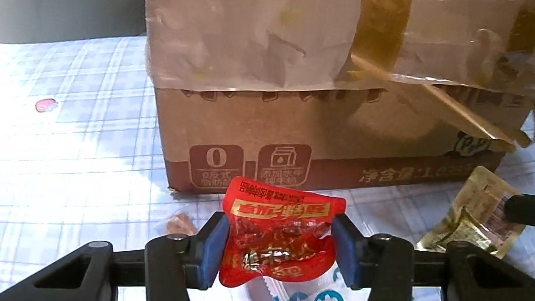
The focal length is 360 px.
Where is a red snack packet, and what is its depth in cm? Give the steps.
Pixel: (279, 236)
Edge pixels: (269, 276), (287, 188)
Apparent span = √((287 - 269)² + (276 - 188)²) = 90 px
Real span ≈ 3.6 cm
Depth = focal length × real span / apparent span = 360 × 3.6 / 90 = 14.4 cm
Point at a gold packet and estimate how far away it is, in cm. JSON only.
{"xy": [473, 219], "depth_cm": 21.2}
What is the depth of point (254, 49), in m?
0.177
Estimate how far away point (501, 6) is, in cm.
17.4
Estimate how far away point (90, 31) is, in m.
1.172
